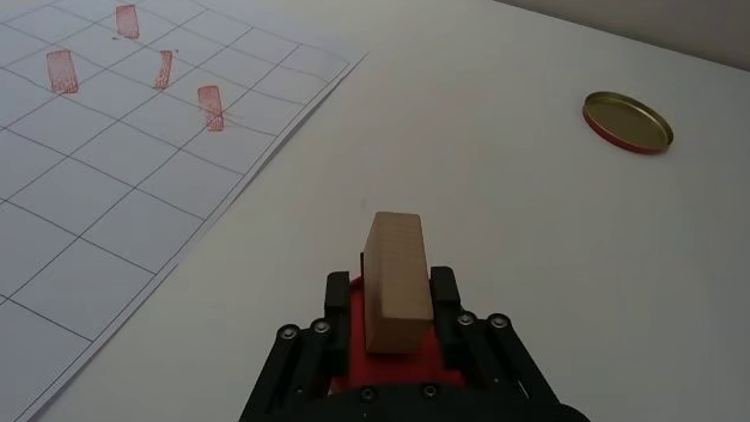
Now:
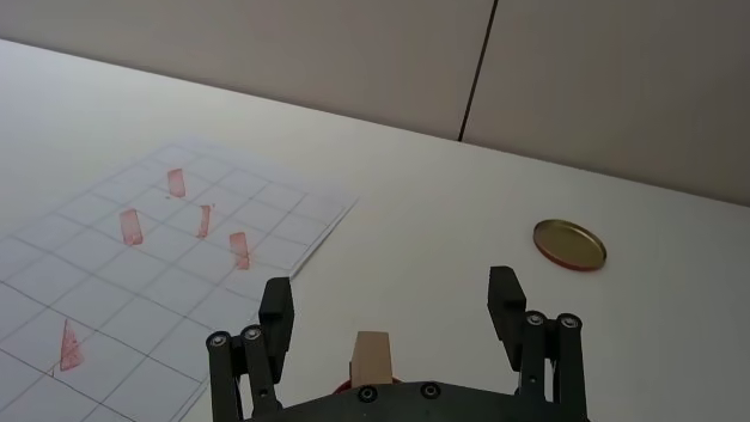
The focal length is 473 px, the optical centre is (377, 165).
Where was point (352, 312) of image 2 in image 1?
[360, 191]
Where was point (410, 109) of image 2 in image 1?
out of view
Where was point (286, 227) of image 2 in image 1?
[273, 83]
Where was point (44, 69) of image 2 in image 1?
out of view
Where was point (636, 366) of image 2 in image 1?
[714, 270]
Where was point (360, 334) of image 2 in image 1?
[377, 216]
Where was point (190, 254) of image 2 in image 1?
[144, 108]
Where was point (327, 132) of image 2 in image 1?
out of view
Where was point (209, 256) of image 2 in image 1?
[170, 113]
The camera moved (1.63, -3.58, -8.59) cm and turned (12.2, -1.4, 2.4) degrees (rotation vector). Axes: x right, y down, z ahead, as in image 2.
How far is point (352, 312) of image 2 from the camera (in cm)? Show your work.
Same point in image 1: (360, 191)
Lens distortion: small
Without the rotation = (360, 191) rotated by (-12.2, 1.4, -2.4) degrees = (375, 295)
Disparity in x = 375 − 352 = 23 px
Pixels from centre = 375 − 377 = -2 px
Depth = (focal length × move right − pixels from centre × move ahead) / disparity = (473 × 1.63 − (-2) × (-8.59)) / 23 = (770.99 − 17.18) / 23 = 753.81 / 23 = 32.8 cm
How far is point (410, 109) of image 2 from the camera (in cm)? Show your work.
Same point in image 1: out of view, so can't triangulate
Depth by eye ≈ 55.4 cm
